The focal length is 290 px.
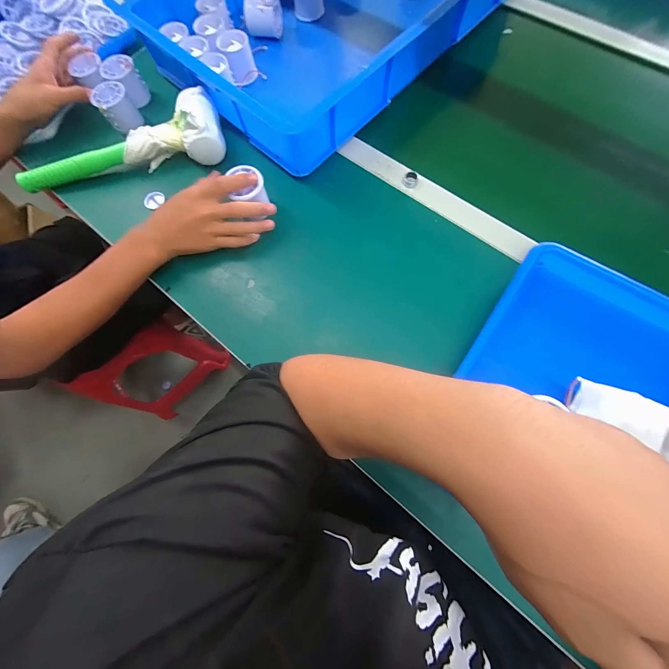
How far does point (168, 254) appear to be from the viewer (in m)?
0.402

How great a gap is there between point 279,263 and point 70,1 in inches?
26.75

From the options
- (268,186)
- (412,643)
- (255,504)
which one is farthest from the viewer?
(268,186)

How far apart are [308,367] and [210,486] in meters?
0.118

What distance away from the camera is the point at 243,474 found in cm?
17.5

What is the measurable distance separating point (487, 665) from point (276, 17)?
3.095ft

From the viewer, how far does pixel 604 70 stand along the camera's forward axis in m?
0.617

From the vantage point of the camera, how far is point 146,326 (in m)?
0.817

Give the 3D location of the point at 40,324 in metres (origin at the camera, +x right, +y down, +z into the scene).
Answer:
(-0.366, -0.012, 0.364)

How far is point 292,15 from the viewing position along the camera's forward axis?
546 mm

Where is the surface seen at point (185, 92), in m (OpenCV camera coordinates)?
(-0.229, -0.373, 0.452)

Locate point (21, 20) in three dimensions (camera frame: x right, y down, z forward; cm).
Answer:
(-59.4, -59.6, 55.6)

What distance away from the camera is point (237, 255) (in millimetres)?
438

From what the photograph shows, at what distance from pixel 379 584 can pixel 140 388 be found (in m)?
1.295

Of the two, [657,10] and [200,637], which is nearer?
[200,637]

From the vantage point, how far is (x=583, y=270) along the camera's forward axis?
1.220 ft

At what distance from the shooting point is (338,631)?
0.188m

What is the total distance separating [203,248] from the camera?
41.0cm

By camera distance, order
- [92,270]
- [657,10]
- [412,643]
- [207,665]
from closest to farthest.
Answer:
1. [207,665]
2. [412,643]
3. [92,270]
4. [657,10]

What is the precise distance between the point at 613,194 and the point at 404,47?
1.219 ft

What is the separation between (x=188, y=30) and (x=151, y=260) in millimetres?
412

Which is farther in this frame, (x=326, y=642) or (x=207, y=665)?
(x=326, y=642)

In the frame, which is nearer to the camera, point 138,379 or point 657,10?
point 657,10
